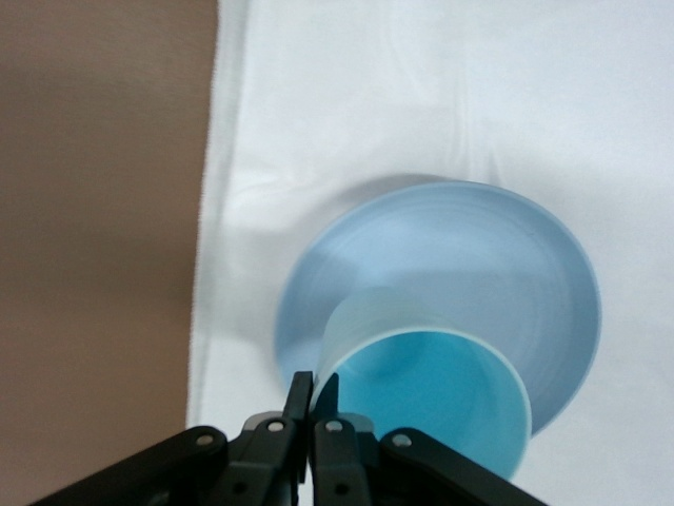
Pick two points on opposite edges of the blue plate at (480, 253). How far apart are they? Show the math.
Real size ~ 19.3 cm
Opposite edges: (297, 265), (598, 327)
Size in the image = sqrt((598 - 297)**2 + (327 - 265)**2) = 307 px
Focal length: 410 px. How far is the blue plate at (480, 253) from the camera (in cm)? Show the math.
Depth = focal length * real size / size in the image = 410 * 19.3 / 307 = 25.8 cm
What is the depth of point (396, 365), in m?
0.248
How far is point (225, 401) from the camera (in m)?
0.280
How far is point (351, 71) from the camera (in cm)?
22.0
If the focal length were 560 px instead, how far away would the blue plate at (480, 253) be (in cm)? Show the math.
Depth = focal length * real size / size in the image = 560 * 19.3 / 307 = 35.2 cm
